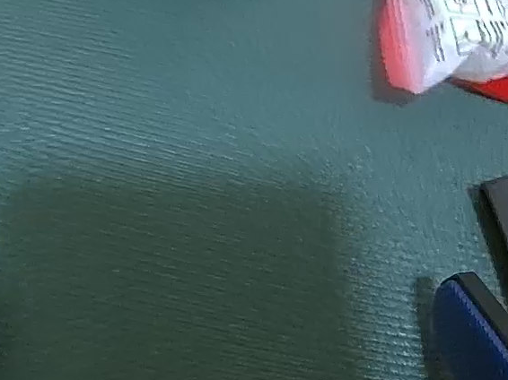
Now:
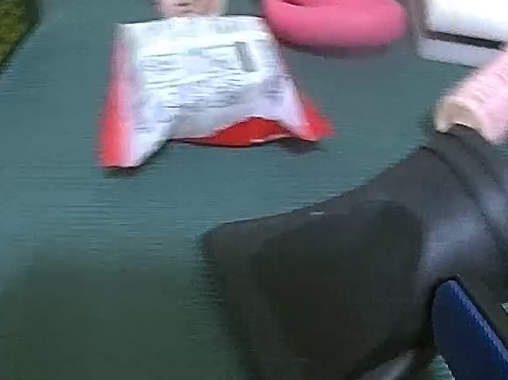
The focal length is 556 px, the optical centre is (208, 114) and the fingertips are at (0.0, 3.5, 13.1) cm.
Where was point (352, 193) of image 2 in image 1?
out of view
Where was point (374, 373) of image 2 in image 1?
out of view
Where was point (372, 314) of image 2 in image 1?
out of view
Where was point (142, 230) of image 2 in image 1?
[413, 164]
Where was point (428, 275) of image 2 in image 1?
out of view
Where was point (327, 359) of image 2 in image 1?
out of view
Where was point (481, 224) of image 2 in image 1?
out of view
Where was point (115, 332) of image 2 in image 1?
[383, 269]
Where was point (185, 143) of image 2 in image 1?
[452, 84]
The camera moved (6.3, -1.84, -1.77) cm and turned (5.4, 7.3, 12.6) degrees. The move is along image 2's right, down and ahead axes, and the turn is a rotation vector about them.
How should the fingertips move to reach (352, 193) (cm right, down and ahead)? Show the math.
In image 1: out of view, so can't triangulate
Depth ~ 13.7 cm
Right of the camera ~ 3.7 cm
Down from the camera ~ 2.0 cm
Offset = (right, down, depth) - fingertips = (3.7, 2.0, 13.7) - (0.0, 3.5, 13.1) = (3.7, -1.5, 0.6) cm
Between the fingers? maybe
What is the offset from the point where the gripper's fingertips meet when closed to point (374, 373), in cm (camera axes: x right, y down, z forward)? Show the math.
In image 1: out of view, so can't triangulate
Depth ~ 11.8 cm
Right of the camera ~ 4.0 cm
Down from the camera ~ 6.2 cm
Offset = (right, down, depth) - fingertips = (4.0, 6.2, 11.8) - (0.0, 3.5, 13.1) = (4.0, 2.7, -1.3) cm
Between the fingers? no
